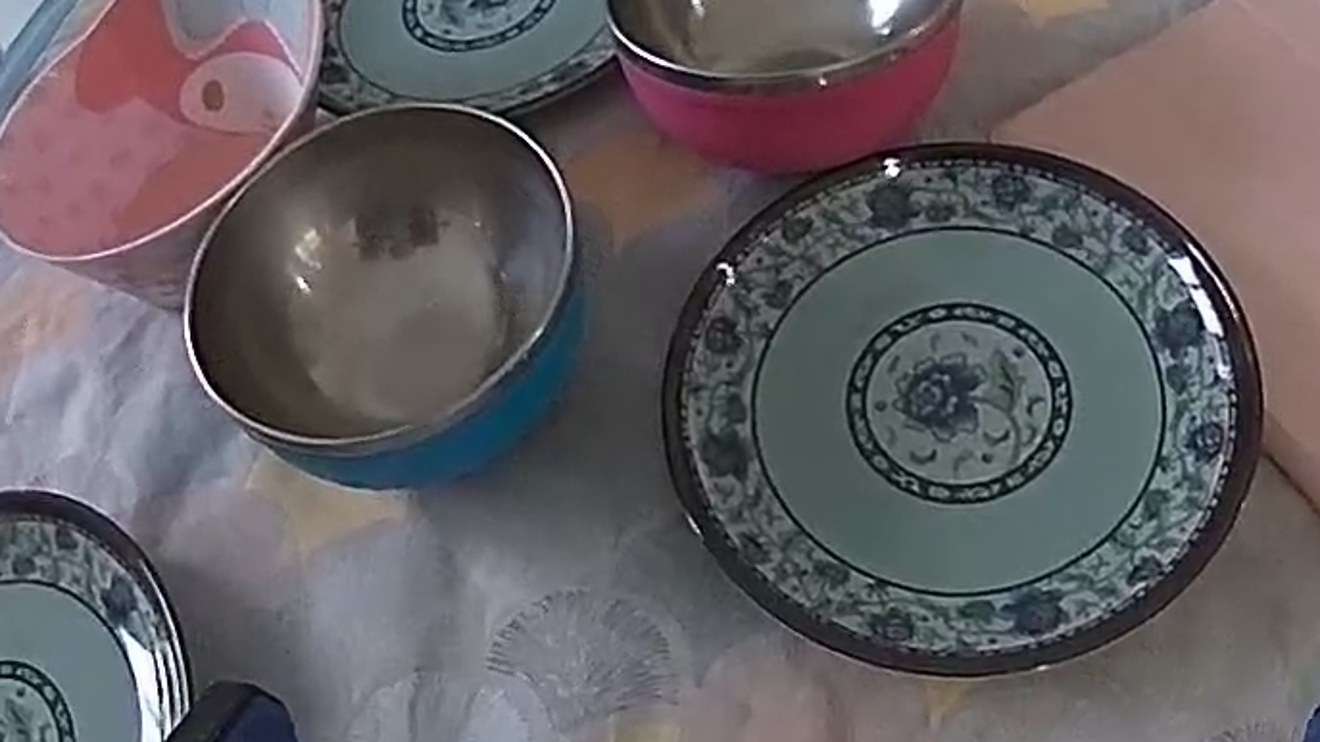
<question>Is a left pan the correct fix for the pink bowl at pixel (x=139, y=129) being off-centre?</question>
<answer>Yes</answer>
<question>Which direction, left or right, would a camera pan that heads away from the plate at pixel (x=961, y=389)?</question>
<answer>Left</answer>
